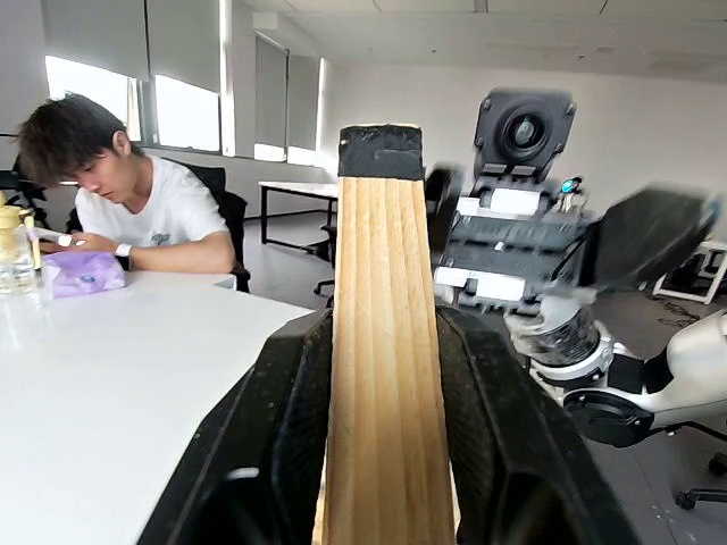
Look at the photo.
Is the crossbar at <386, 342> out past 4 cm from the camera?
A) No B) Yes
B) Yes
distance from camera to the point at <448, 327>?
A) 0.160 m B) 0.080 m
B) 0.080 m
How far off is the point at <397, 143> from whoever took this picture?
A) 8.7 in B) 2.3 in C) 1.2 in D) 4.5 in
D) 4.5 in
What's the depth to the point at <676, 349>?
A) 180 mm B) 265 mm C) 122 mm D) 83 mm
B) 265 mm
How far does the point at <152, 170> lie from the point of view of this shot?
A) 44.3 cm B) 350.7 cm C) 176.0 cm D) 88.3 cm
D) 88.3 cm
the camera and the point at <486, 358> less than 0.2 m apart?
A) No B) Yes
B) Yes
